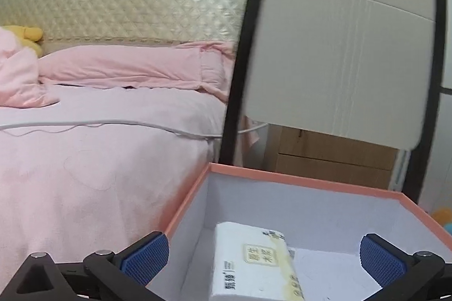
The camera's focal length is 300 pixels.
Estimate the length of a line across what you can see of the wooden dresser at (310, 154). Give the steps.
Physical size ≈ 43.0 cm
Opposite edges: (266, 147), (392, 168)
Size in the image = sqrt((392 - 266)^2 + (168 - 147)^2) = 128 px
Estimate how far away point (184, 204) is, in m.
0.278
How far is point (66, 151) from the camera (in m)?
0.206
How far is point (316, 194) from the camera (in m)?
0.427
